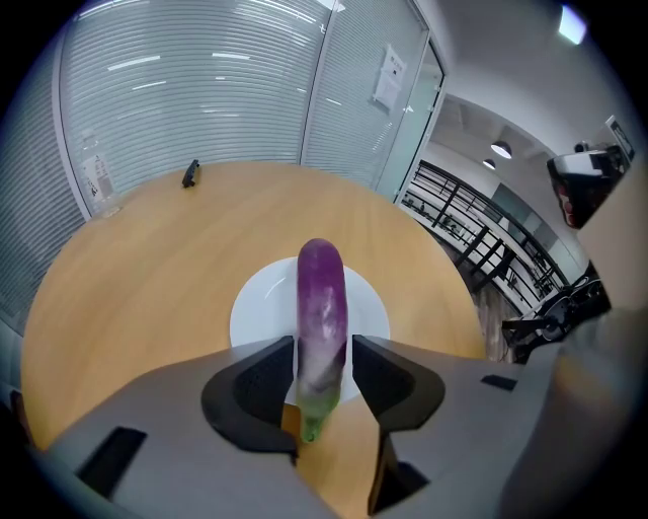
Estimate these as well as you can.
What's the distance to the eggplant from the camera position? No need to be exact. 10 cm
